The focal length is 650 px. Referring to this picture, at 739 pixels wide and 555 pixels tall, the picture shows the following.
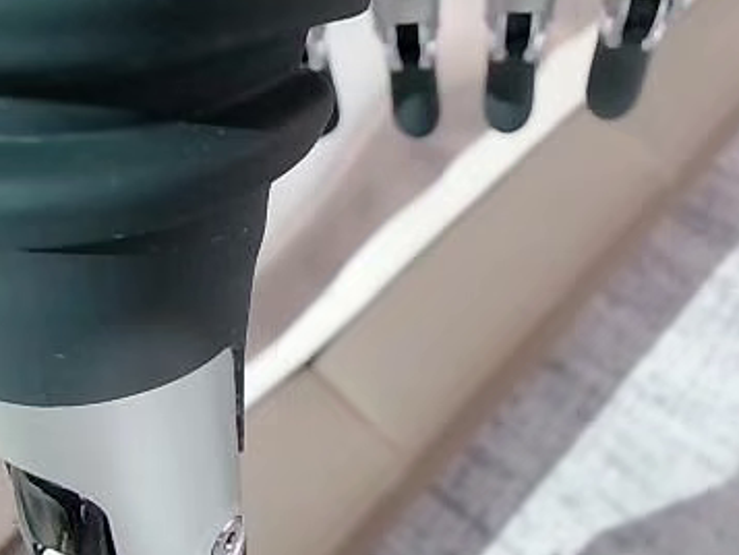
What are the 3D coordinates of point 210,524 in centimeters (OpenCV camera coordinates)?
(-1.8, 2.9, 7.7)

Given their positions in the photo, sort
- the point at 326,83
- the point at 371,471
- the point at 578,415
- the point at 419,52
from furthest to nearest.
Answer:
1. the point at 578,415
2. the point at 371,471
3. the point at 419,52
4. the point at 326,83

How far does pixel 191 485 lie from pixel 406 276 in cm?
25.2

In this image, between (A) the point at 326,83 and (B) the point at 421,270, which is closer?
(A) the point at 326,83

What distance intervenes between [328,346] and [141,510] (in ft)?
0.783

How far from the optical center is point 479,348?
1.013 feet

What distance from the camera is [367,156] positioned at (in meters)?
0.305

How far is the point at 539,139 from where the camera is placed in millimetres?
343

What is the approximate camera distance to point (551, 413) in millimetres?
483

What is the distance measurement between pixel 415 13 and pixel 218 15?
117 mm

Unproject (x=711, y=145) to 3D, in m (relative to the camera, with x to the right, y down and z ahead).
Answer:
(0.199, -0.076, 0.370)

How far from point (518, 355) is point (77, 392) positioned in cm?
27.6

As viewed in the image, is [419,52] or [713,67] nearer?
[419,52]

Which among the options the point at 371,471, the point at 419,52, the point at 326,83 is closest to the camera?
the point at 326,83

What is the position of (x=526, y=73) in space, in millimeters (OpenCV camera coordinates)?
(43, -55, 177)

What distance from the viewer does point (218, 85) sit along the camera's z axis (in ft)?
0.188

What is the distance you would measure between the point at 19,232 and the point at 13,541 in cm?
25.7

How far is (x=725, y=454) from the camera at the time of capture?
0.441m

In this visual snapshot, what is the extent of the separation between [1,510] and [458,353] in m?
0.194

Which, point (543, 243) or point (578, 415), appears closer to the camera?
point (543, 243)

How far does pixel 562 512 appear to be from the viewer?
450 mm

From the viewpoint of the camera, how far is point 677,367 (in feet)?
1.558

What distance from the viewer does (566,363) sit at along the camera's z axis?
19.57 inches
